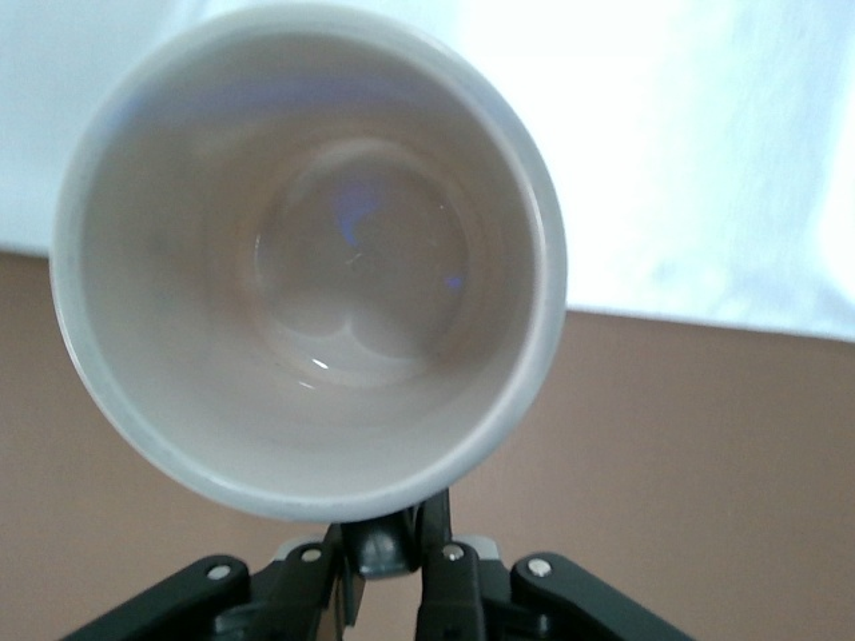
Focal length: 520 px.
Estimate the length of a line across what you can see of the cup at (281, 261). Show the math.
True size ≈ 13.9 cm
Edge pixels: (53, 247), (563, 279)
Size in pixels = √((563 - 53)² + (279 - 247)²) = 511 px
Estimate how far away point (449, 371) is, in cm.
17.4
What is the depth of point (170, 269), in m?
0.134
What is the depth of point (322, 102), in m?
0.128
